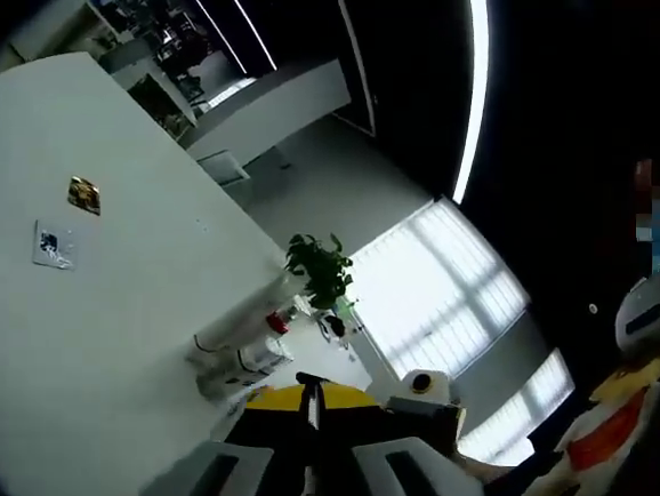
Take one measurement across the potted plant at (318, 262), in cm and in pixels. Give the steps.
Physical span ≈ 36.0 cm
Edge pixels: (298, 234), (341, 295)
Apparent span = √((341 - 298)² + (295 - 234)²) = 75 px
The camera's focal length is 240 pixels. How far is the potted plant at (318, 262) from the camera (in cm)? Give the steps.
Depth = focal length × physical span / apparent span = 240 × 36.0 / 75 = 115.2 cm
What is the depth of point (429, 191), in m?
2.71
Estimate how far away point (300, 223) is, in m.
3.05
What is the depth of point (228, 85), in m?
4.49
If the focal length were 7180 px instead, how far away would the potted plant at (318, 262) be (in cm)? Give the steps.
Depth = focal length × physical span / apparent span = 7180 × 36.0 / 75 = 3446.4 cm
